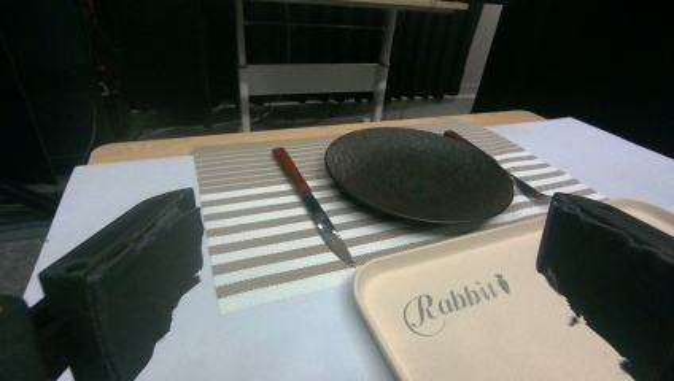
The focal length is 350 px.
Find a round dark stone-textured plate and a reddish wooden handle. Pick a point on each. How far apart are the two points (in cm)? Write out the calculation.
Round dark stone-textured plate: pixel (415, 173), depth: about 40.3 cm
Reddish wooden handle: pixel (283, 161), depth: about 40.2 cm
Difference across the image: about 15.5 cm
Depth difference = 40.3 - 40.2 = 0.1 cm
Straight-line distance = sqrt(difference across the image^2 + depth difference^2) = sqrt(15.5^2 + 0.1^2) = 15.5 cm
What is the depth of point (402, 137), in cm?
46.2
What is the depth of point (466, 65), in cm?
285.8
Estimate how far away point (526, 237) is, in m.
0.329
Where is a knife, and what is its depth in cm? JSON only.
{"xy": [326, 229], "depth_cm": 31.5}
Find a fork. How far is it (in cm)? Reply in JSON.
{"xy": [539, 197], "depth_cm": 39.7}
